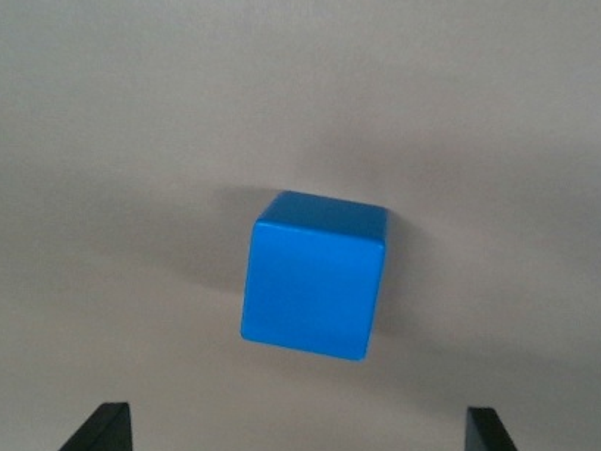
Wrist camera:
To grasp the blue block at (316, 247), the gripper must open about 48 millimeters.
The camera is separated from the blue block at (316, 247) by 207 millimeters.
